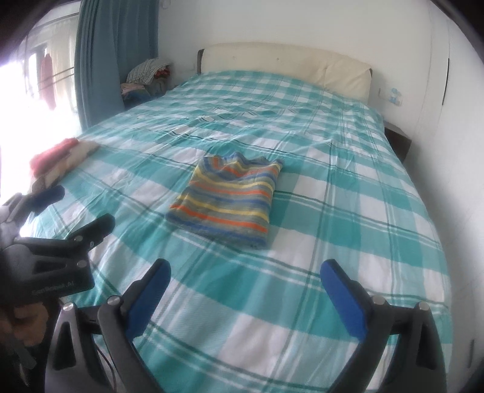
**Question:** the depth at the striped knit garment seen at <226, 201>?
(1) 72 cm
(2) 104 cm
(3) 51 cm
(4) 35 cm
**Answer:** 4

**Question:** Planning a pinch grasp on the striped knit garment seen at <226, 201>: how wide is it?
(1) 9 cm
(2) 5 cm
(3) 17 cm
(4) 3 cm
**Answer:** 3

